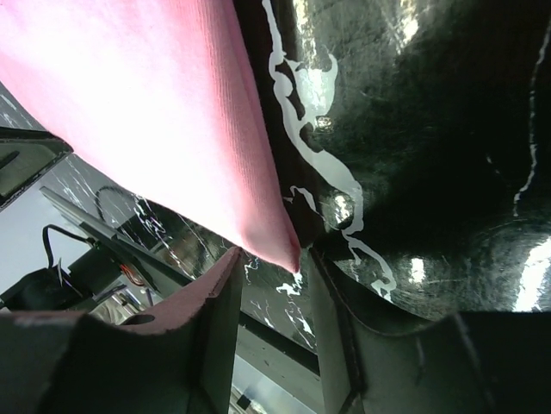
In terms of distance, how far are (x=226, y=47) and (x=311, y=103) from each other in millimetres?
27

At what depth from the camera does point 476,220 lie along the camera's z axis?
0.283 feet

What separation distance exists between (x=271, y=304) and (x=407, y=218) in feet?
0.498

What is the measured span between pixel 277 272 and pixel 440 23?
0.484 ft

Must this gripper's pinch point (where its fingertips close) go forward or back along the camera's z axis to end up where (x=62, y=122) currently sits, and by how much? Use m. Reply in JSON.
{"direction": "forward", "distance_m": 0.079}

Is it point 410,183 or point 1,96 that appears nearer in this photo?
point 410,183

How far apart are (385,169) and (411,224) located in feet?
0.066

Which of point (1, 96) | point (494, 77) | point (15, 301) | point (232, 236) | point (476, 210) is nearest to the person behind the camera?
point (494, 77)

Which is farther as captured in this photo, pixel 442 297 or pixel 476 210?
pixel 442 297

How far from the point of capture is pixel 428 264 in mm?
108

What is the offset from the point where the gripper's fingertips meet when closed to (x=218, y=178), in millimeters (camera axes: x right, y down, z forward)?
(-22, -32, -16)

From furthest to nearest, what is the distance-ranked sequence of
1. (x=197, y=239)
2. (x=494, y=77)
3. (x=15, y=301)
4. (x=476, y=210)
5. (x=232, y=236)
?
(x=15, y=301) > (x=197, y=239) > (x=232, y=236) > (x=476, y=210) > (x=494, y=77)

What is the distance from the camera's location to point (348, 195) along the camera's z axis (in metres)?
0.111

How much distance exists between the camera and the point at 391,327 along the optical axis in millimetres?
64

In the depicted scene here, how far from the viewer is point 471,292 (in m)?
0.104

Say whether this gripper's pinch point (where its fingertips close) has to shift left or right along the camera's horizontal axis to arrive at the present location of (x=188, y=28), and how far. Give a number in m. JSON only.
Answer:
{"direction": "left", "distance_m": 0.022}

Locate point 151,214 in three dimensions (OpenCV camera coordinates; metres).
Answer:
(-0.104, 0.003, 0.276)

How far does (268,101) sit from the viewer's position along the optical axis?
4.17 inches

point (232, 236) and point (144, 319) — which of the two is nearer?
point (144, 319)

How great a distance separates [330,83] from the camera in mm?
87

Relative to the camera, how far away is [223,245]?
0.217 meters

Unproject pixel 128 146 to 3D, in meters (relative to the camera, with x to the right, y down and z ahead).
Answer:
(-0.079, -0.034, 0.177)

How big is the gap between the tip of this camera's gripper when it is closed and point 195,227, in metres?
0.096

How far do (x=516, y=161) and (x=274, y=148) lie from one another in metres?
0.073

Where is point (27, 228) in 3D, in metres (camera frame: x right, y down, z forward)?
(-0.537, 0.037, 0.713)

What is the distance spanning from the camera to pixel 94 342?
3.7 centimetres

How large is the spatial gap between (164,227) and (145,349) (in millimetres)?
243
